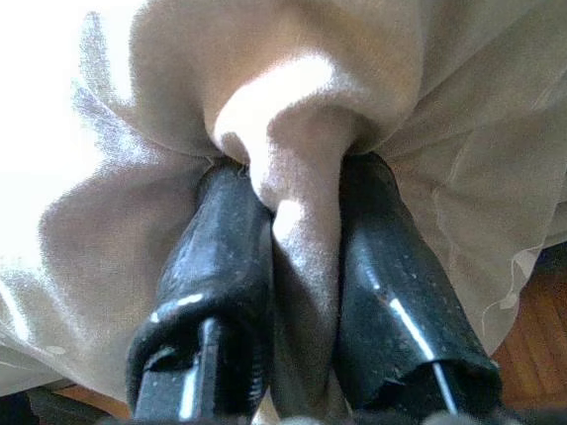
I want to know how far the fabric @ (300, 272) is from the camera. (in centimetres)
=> 5.7 cm
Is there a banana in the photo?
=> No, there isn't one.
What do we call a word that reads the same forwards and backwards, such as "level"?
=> It is called a palindrome.
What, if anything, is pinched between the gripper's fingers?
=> The gripper is holding a bunched-up fold of beige cloth.
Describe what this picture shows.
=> Two black gripper fingers pinch a fold of light beige cloth, with a bit of reddish-brown wooden surface visible near the lower edges.
